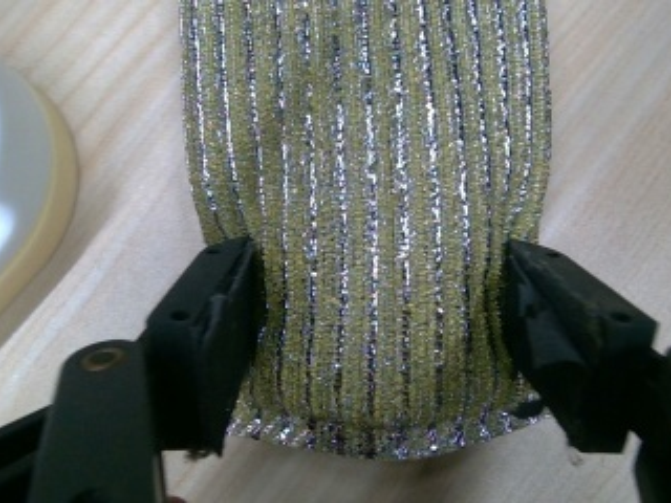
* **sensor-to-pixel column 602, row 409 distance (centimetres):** 6.5
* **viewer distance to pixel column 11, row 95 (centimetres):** 9.5
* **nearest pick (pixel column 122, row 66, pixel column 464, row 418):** pixel column 464, row 418
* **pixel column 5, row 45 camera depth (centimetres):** 11.9
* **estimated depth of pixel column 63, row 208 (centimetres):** 10.9
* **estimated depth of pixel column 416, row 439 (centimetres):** 8.9
